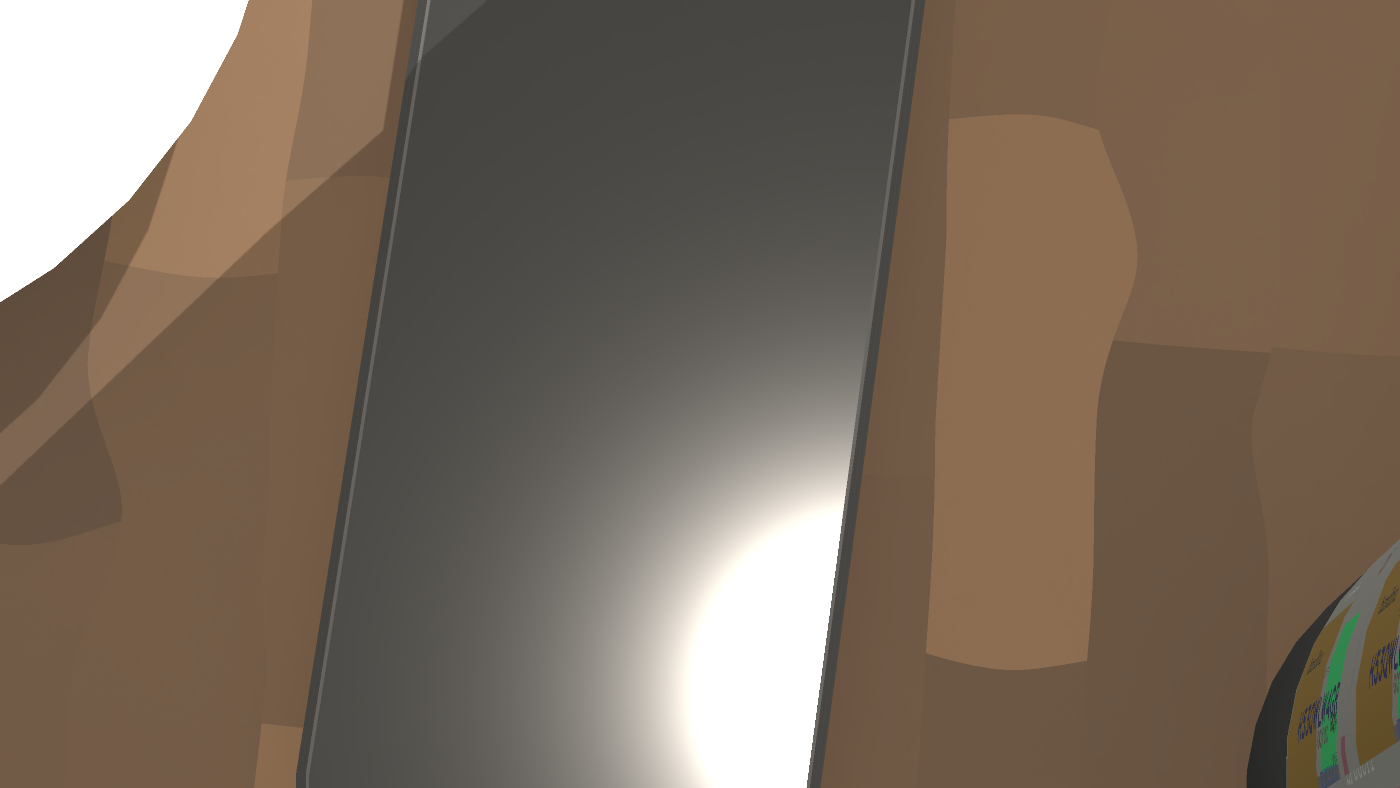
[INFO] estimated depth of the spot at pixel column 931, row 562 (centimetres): 59.4
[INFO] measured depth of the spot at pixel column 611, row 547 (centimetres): 58.6
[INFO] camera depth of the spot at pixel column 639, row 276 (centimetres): 59.3
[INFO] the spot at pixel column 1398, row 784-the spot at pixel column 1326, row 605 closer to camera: spot at pixel column 1398, row 784
